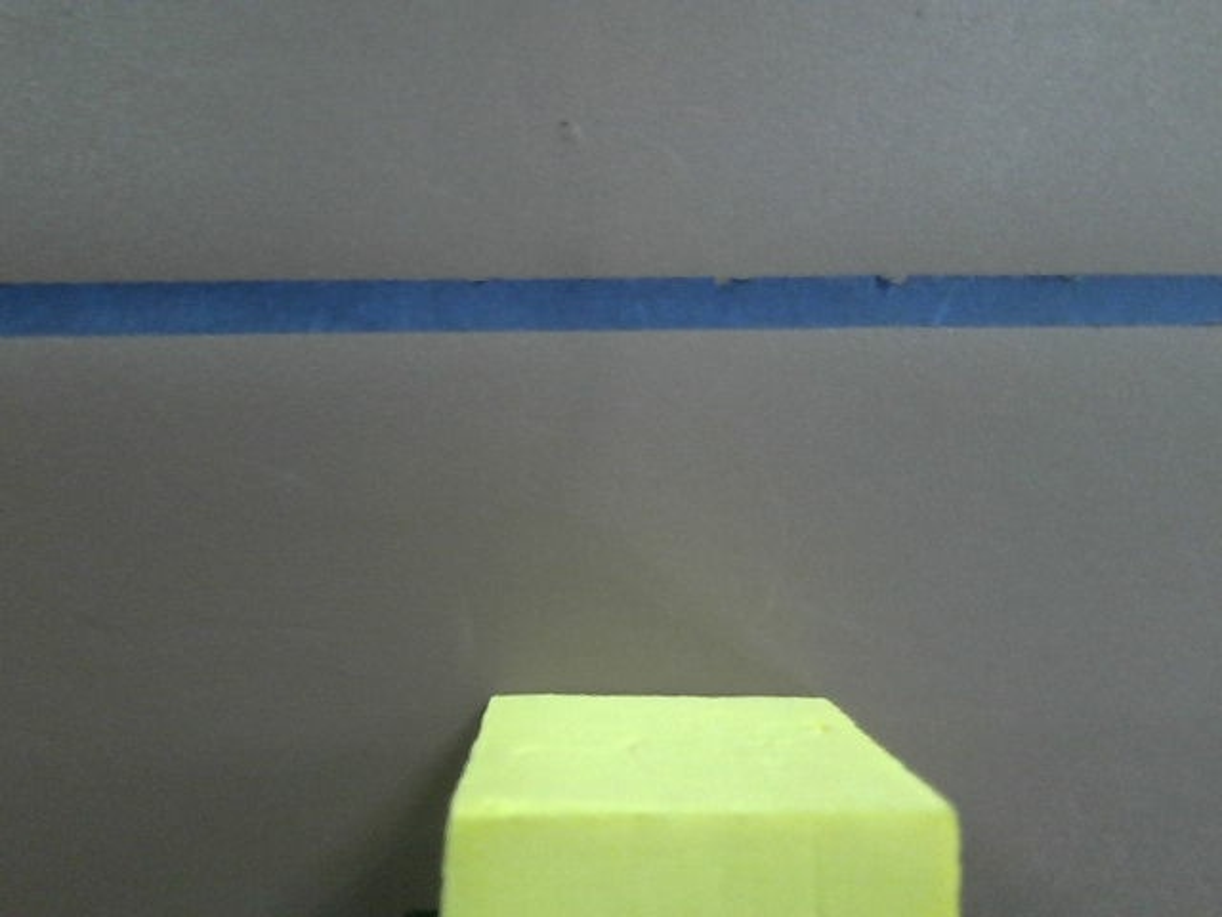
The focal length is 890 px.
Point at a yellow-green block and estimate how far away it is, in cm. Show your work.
Position in the image: (600, 807)
Edge pixels: (451, 806), (949, 806)
Apparent size = 949 - 451 = 498 px
Physical size ~ 5.9 cm
Depth = focal length * physical size / apparent size = 890 * 5.9 / 498 = 10.5 cm
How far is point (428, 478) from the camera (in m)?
0.164
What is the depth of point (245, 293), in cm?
16.3
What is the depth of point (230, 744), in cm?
16.0
